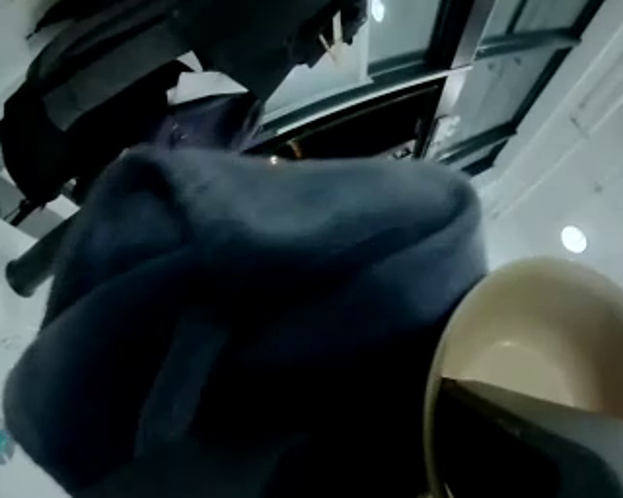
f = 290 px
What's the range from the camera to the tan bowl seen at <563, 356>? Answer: The depth is 101 mm.
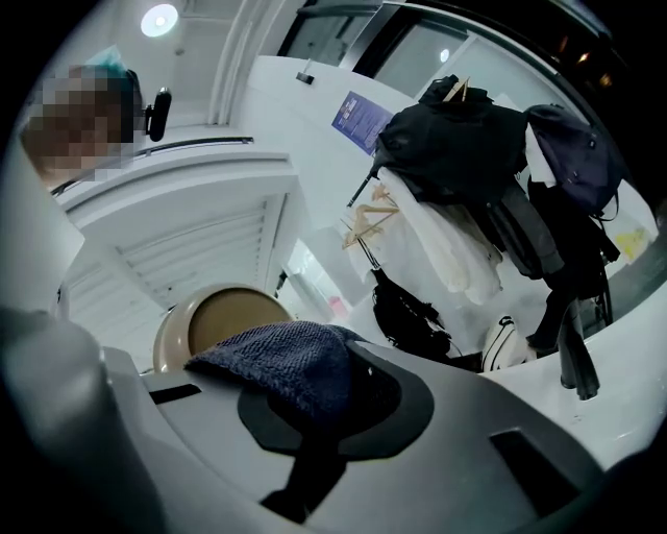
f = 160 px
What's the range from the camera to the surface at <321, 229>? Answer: The depth is 1288 mm.
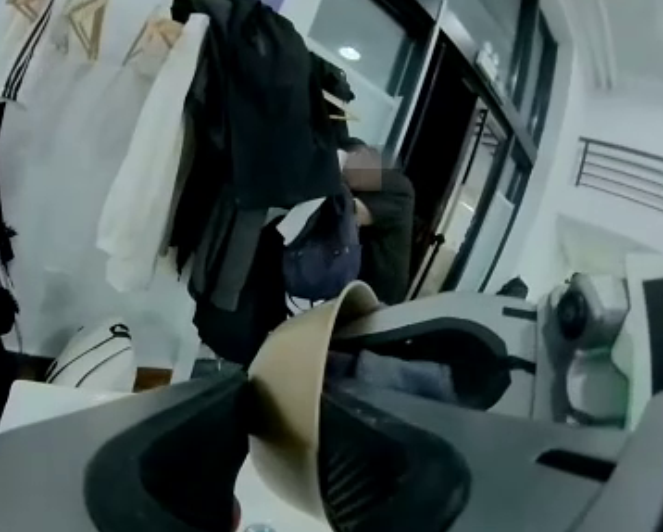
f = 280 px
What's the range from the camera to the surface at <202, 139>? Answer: The depth is 537 mm.
